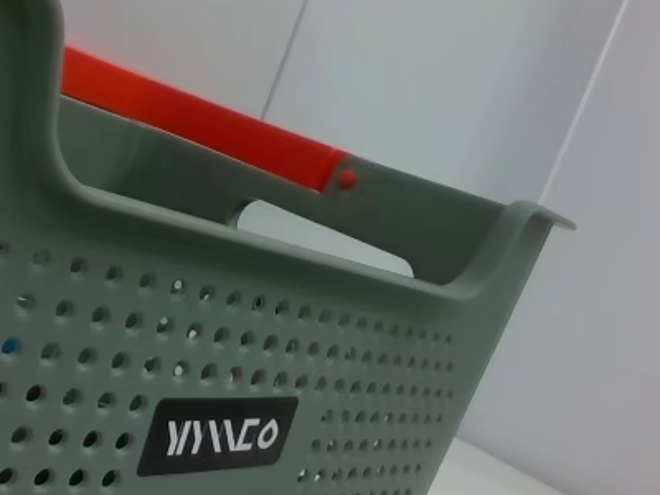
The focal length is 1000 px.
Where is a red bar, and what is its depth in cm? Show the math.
Location: (200, 124)
Endpoints: (191, 140), (206, 100)
Apparent span = sqrt((206 - 191)^2 + (140 - 100)^2) = 43 px
Real span: about 2.3 cm
Distance from the camera = focal length * real span / apparent span = 1000 * 2.3 / 43 = 53.5 cm
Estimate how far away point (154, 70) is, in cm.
53.9
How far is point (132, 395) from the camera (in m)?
0.243
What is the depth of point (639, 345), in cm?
84.6
